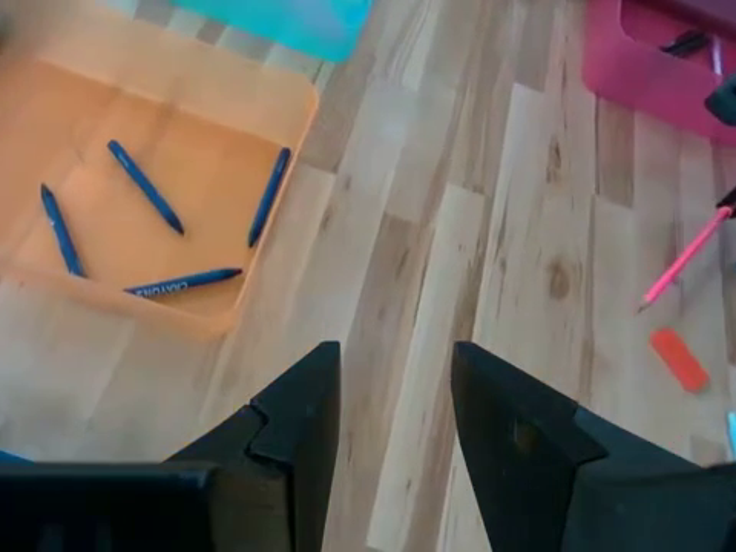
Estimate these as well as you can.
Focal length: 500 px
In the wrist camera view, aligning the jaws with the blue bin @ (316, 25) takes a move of 1.9 in left and 4.5 in up.
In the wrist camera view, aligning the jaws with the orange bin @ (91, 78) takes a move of 8.7 in left and 2.8 in up.
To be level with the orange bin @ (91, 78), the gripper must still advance 12.5 in.
